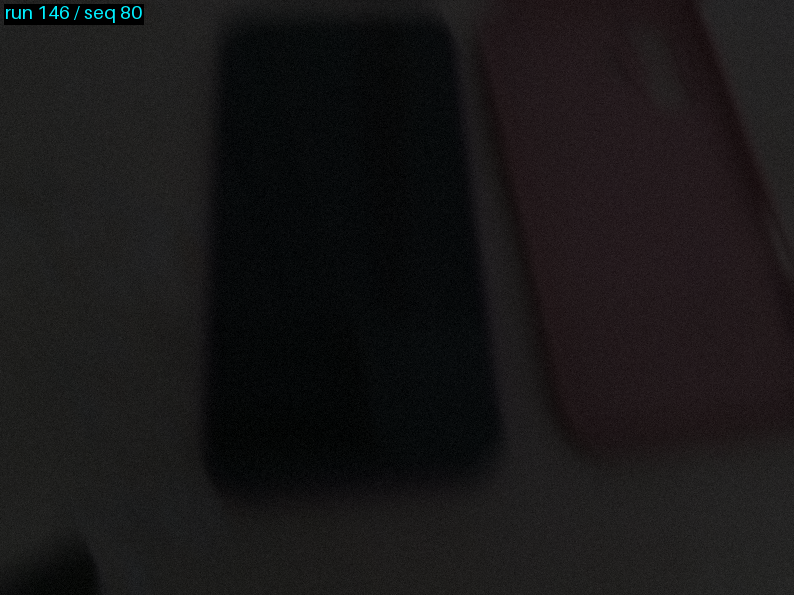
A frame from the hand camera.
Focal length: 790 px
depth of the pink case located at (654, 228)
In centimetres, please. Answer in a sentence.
The pink case located at (654, 228) appears at a camera distance of 22.5 centimeters.

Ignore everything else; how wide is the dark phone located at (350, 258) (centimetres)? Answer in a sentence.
The span of the dark phone located at (350, 258) from edge to edge is 6.9 centimeters.

